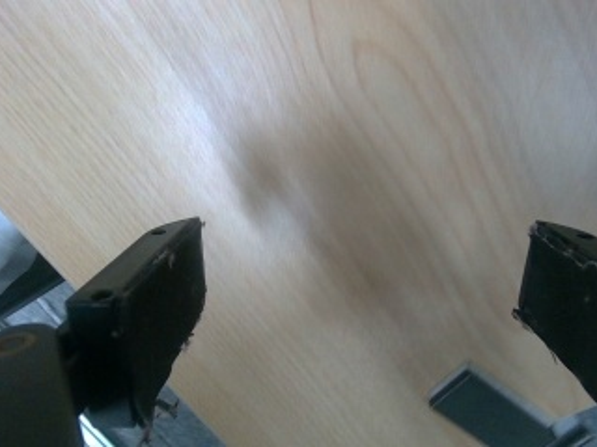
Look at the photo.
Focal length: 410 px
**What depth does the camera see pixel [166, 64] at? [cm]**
Its depth is about 11.9 cm.

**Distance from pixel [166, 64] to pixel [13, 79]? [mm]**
About 48 mm.

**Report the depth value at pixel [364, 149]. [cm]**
12.0 cm.

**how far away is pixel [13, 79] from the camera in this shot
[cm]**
Close to 12.6 cm.

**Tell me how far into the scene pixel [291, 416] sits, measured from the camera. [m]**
I'd say 0.162 m.

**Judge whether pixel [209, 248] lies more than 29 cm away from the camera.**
no

